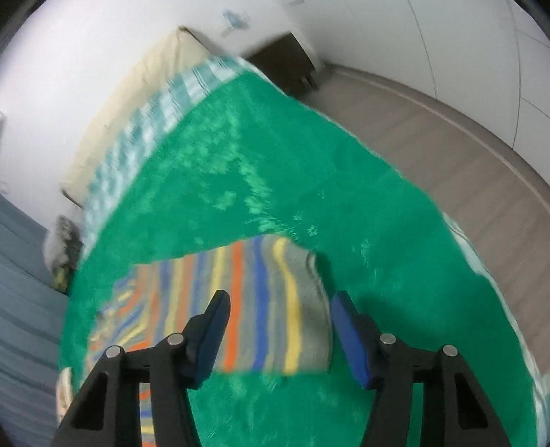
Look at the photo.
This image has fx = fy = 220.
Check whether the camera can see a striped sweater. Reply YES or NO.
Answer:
YES.
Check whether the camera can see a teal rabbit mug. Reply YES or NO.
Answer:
NO.
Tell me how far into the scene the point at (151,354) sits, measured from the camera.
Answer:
60 mm.
